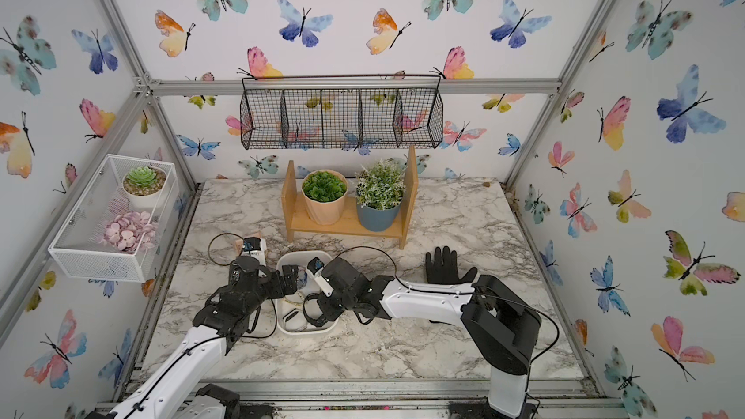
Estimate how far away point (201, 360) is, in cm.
51.8
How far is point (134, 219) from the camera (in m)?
0.65
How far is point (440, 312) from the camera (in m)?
0.54
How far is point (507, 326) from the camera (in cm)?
50.7
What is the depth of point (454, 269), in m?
0.99
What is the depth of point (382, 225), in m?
1.02
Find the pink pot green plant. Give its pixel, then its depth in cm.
(324, 190), 94.6 cm
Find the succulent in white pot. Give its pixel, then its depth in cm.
(143, 185), 72.5 cm
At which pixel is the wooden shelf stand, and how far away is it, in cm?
(297, 223), 102.2 cm
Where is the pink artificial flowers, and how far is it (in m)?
(131, 232), 0.634 m
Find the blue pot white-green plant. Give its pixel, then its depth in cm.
(380, 189), 89.8 cm
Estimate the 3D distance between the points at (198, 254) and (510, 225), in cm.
102.4
